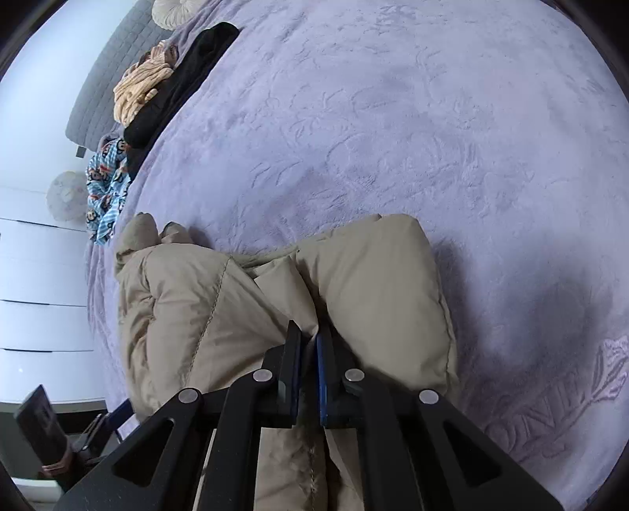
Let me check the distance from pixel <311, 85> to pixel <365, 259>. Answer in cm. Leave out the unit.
20.2

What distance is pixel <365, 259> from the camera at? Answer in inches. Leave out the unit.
4.3

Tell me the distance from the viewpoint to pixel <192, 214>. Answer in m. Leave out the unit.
0.297

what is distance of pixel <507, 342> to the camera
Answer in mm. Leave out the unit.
94

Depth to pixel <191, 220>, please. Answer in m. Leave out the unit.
0.295

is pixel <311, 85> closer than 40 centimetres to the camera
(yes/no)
yes

